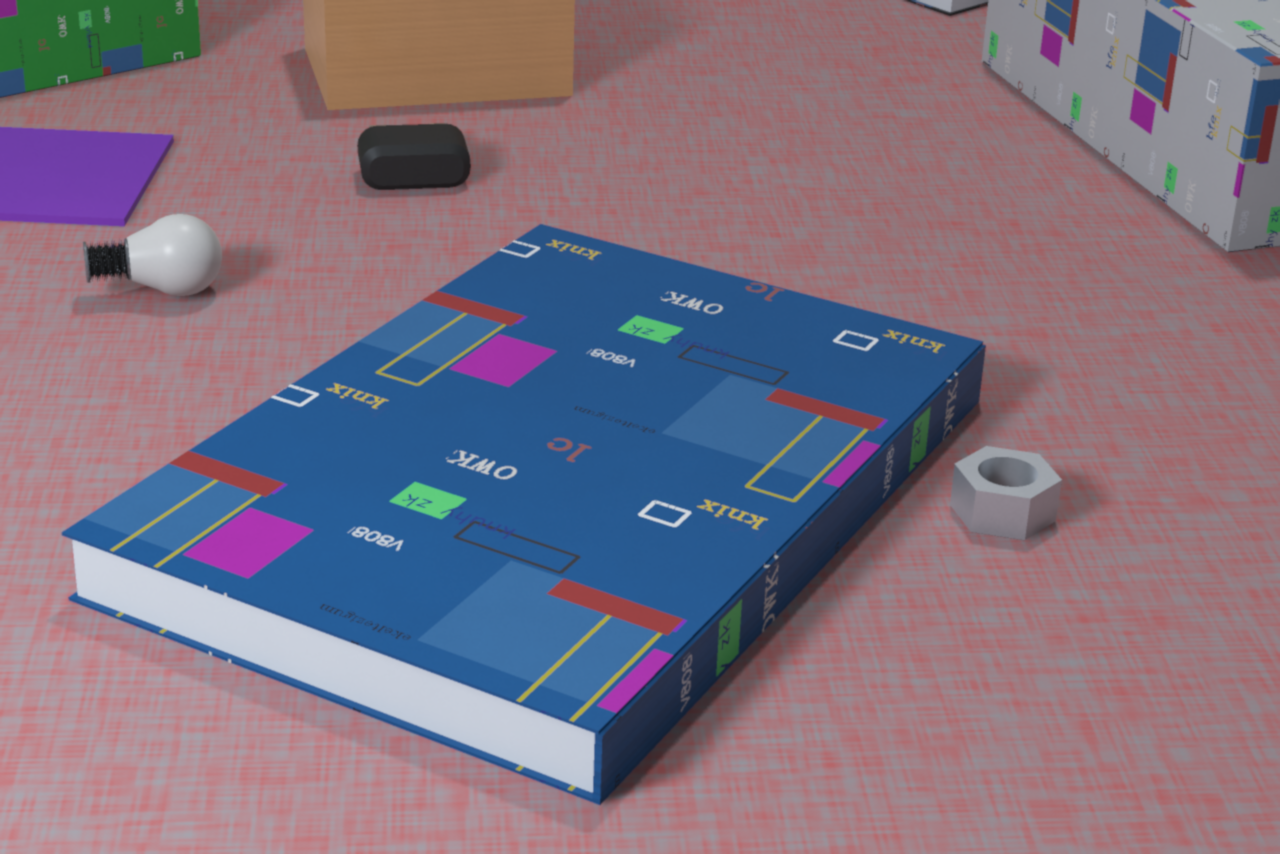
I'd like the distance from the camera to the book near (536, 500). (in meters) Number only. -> 0.589
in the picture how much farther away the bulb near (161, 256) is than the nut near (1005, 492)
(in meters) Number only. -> 0.103
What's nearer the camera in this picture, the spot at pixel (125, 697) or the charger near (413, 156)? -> spot at pixel (125, 697)
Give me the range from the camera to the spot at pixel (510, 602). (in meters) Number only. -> 0.546
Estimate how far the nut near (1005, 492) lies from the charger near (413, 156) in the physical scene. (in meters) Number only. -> 0.289
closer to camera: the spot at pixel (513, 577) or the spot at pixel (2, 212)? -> spot at pixel (513, 577)
